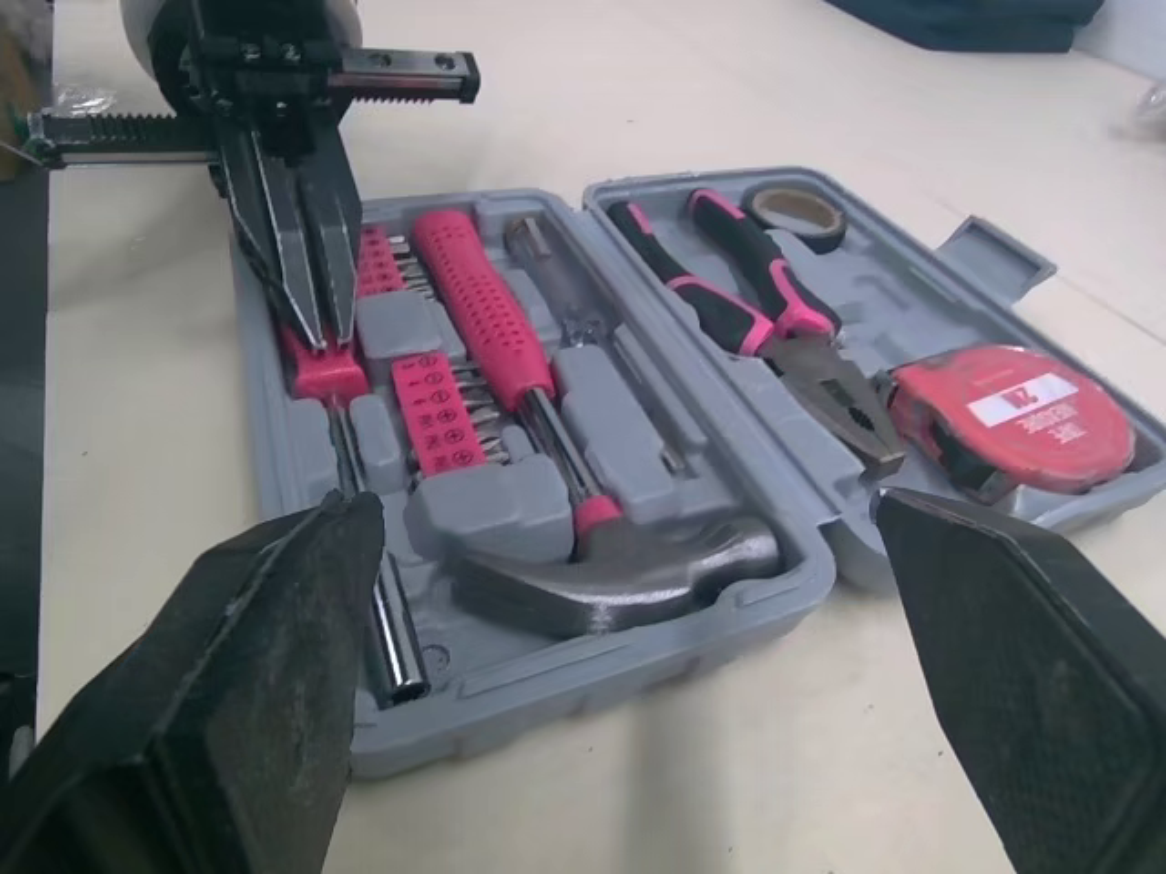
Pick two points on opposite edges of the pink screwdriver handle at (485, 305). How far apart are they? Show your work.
Real size ≈ 2.1 cm
Edges: (454, 322), (511, 293)
Apparent size = √((511 − 454)² + (322 − 293)²) = 64 px
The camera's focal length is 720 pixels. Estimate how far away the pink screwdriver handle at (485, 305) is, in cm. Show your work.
Distance from the camera = focal length × real size ÷ apparent size = 720 × 2.1 ÷ 64 = 23.6 cm
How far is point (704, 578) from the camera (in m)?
0.16
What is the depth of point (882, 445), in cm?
20.0
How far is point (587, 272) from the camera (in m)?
0.24
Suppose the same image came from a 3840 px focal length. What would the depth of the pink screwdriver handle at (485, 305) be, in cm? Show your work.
Distance from the camera = focal length × real size ÷ apparent size = 3840 × 2.1 ÷ 64 = 126.0 cm
